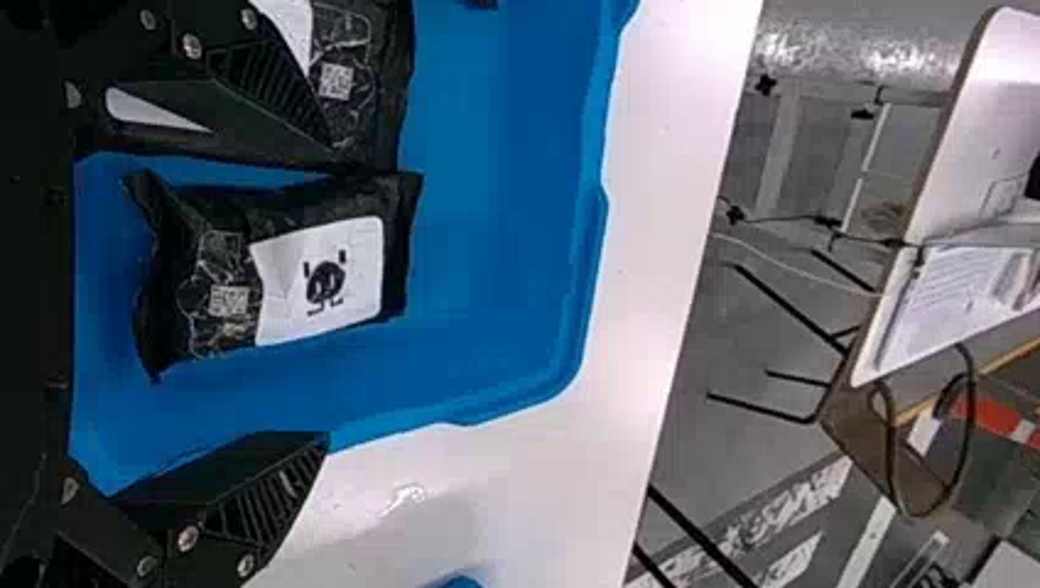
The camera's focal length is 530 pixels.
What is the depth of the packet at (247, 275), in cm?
21.7
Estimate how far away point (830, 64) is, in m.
1.74
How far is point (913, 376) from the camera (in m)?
3.44
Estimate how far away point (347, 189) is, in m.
0.23
